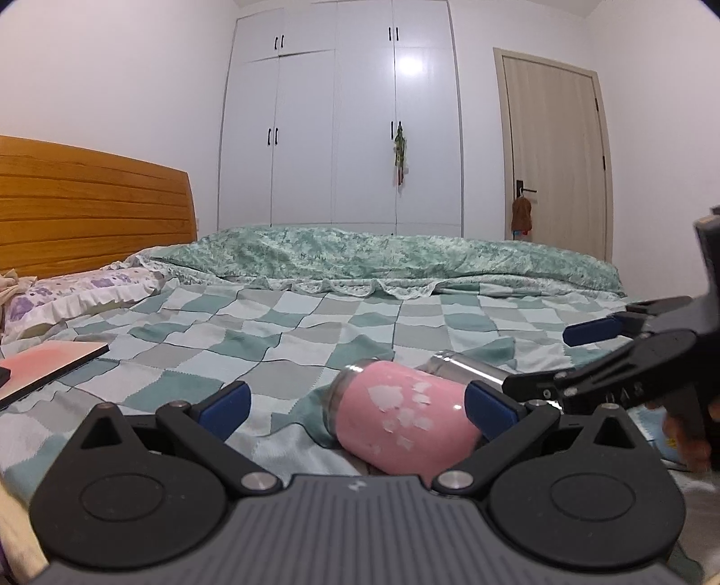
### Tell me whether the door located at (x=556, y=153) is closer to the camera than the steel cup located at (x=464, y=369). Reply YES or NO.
NO

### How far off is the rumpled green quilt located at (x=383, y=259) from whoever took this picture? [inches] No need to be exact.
It's about 42in away.

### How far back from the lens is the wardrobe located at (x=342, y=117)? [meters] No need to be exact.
Approximately 2.03m.

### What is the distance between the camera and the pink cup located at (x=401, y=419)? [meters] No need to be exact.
The depth is 0.20m.

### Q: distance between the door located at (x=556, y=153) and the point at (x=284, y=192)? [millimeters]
I get 1924mm.

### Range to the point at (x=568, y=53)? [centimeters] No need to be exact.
Somewhere near 171cm.

